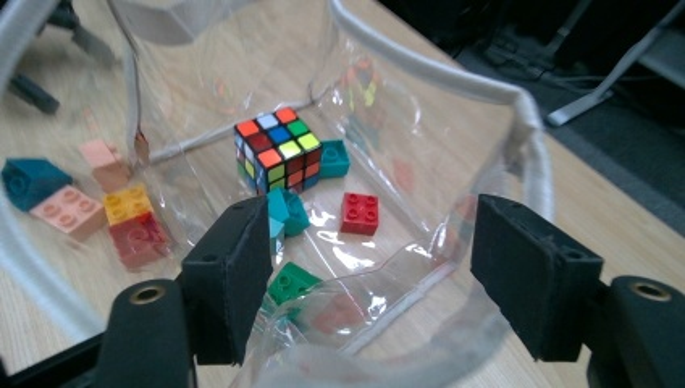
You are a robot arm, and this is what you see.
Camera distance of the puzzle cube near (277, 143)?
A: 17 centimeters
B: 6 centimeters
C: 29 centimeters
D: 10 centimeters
C
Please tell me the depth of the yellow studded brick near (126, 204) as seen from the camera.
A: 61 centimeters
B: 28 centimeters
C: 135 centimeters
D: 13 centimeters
B
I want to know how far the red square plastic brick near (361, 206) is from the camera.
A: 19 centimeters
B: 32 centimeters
B
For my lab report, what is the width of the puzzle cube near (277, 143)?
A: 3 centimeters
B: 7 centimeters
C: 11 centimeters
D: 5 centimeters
B
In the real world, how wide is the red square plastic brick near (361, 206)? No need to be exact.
3 centimeters.
